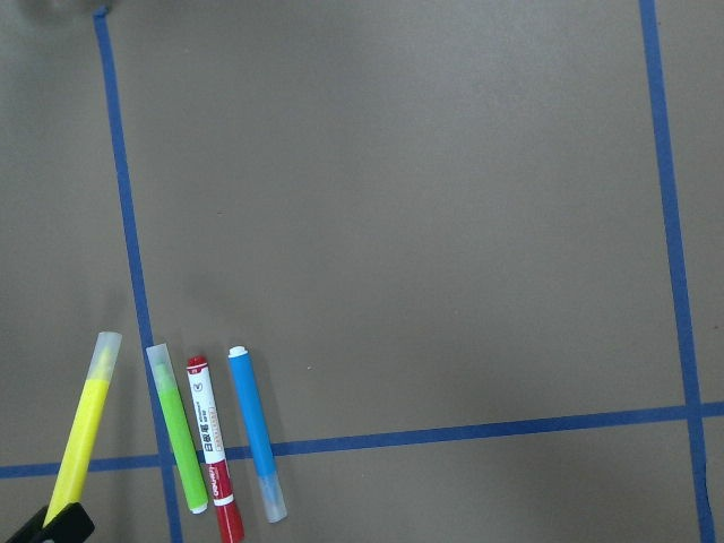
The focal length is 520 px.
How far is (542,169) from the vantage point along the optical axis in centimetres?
37.2

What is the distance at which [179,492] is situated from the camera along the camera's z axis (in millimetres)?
414

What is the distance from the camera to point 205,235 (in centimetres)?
40.5

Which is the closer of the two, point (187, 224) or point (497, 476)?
point (497, 476)

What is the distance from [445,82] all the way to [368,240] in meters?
0.13

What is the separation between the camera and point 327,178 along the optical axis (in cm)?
39.2

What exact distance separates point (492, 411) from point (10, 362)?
0.39m

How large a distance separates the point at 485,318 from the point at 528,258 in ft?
0.17

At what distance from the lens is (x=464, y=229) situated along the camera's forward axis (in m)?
0.38

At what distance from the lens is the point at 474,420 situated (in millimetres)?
383

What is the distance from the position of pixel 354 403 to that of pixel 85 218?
25.9 cm

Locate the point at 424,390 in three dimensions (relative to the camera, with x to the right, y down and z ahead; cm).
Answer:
(4.6, 9.0, 38.7)

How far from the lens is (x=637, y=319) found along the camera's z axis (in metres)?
0.37

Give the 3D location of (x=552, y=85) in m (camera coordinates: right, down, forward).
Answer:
(0.135, -0.131, 0.370)

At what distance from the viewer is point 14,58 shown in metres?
0.42

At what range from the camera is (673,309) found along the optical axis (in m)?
0.36

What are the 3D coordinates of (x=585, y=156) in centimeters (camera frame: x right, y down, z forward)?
(15.7, -8.0, 36.8)

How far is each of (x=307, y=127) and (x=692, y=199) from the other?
278mm

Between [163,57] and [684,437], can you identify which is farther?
[163,57]

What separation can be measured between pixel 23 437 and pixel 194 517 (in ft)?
0.52

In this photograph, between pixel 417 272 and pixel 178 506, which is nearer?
pixel 417 272
